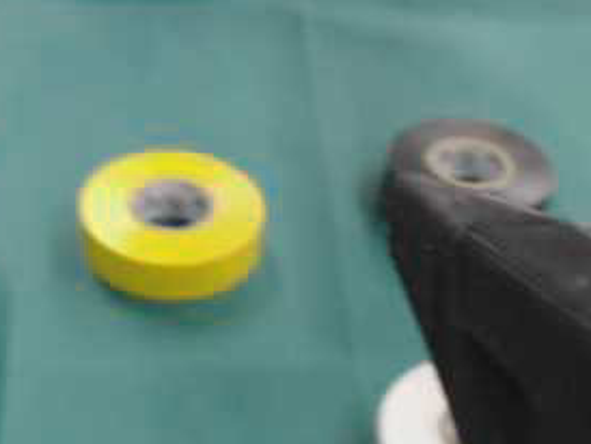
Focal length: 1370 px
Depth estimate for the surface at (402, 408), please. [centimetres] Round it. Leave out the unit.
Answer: 48
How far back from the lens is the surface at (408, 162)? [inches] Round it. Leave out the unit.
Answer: 24
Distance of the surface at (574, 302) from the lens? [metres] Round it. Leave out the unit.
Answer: 0.11
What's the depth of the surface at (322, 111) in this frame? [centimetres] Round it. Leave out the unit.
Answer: 66
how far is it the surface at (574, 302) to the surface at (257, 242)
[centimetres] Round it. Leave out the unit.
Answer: 45
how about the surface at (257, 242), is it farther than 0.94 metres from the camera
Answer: No
